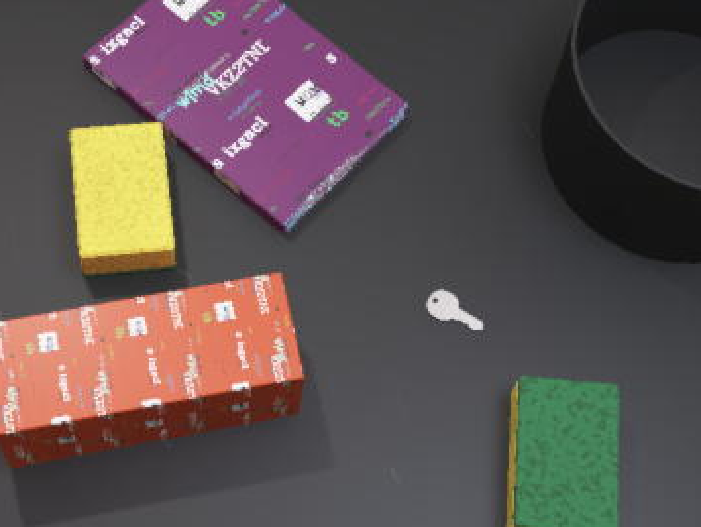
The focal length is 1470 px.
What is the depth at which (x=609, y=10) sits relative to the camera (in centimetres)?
106.7

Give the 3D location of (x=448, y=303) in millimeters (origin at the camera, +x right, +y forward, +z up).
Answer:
(68, 1012, -28)

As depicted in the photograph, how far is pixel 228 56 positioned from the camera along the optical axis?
106.3 centimetres

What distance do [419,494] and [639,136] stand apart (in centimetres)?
31.9

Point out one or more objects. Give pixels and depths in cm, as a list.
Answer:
- sponge (562, 463): 93.9 cm

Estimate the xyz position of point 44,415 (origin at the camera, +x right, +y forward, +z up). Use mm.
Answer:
(-184, 883, -92)

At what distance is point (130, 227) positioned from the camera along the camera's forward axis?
0.976 m

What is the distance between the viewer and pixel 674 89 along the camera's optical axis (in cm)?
109.7

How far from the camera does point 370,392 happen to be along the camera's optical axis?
0.984m

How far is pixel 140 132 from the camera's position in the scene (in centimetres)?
100.6

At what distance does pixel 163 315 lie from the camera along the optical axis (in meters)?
0.916

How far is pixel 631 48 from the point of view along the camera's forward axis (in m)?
1.109
